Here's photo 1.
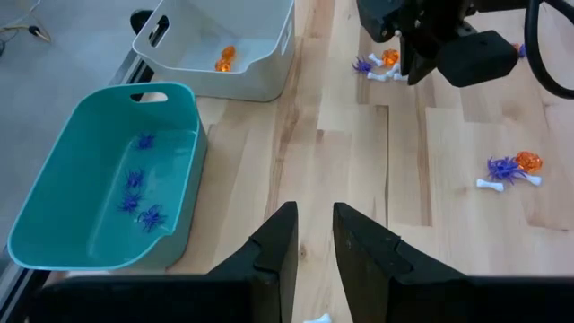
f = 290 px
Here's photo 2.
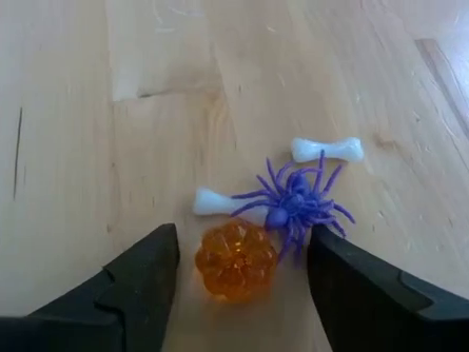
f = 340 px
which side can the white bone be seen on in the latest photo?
right
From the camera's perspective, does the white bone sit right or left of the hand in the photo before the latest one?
right
